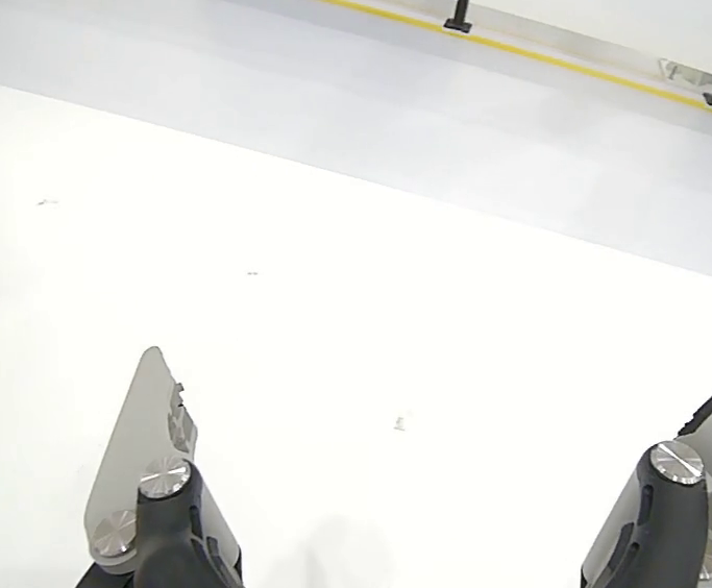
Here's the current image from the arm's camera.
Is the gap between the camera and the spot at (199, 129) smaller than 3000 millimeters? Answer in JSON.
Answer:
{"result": true}
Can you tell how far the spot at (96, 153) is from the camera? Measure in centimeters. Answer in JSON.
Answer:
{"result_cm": 46.4}
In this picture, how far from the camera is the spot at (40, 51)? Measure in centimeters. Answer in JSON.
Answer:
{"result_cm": 195.6}
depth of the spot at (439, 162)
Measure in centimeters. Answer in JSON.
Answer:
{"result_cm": 172.0}
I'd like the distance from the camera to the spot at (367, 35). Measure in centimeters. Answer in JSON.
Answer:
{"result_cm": 235.3}
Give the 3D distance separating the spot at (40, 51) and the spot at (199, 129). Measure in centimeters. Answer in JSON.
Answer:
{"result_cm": 74.6}
